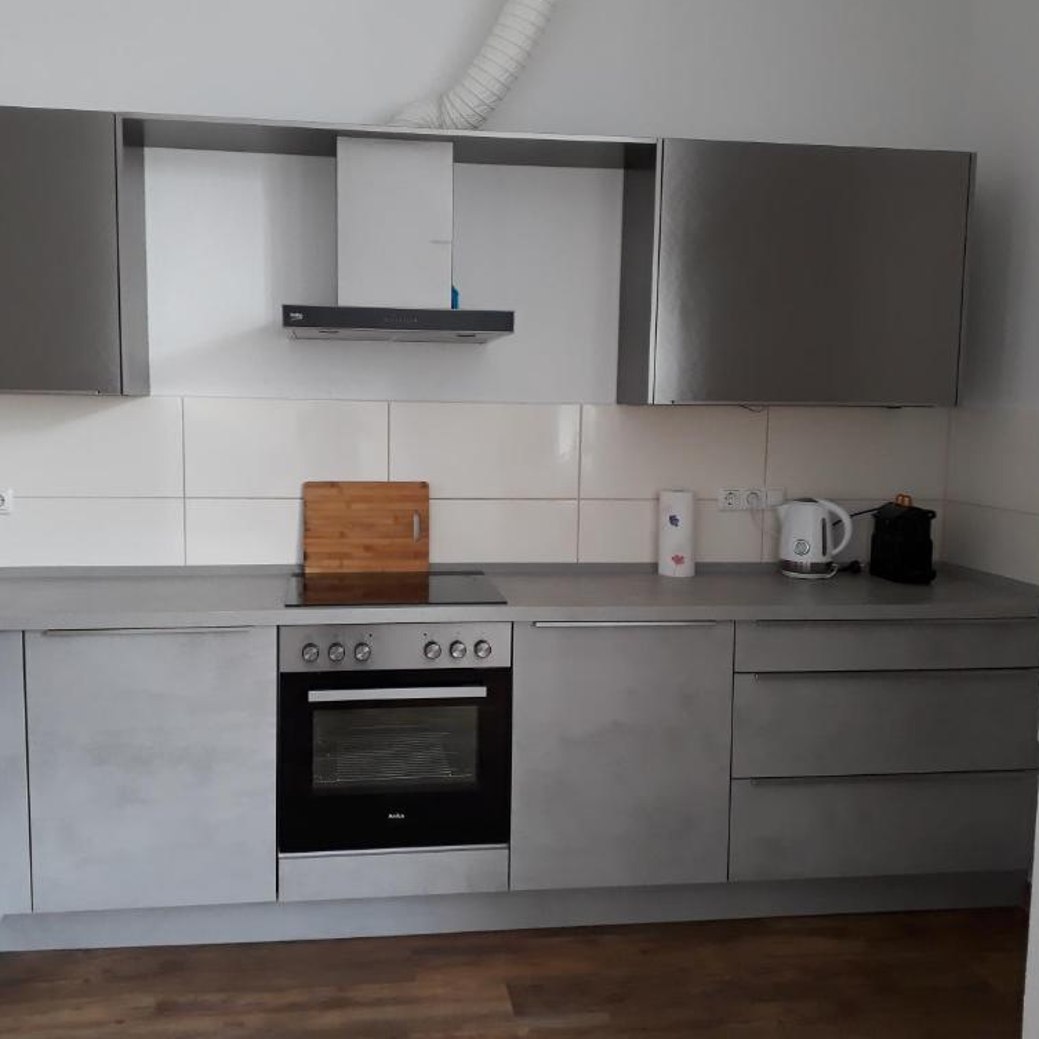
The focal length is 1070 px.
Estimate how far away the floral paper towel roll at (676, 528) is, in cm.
314.6
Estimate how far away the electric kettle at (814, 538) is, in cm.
315.0
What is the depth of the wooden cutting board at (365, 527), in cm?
307.8
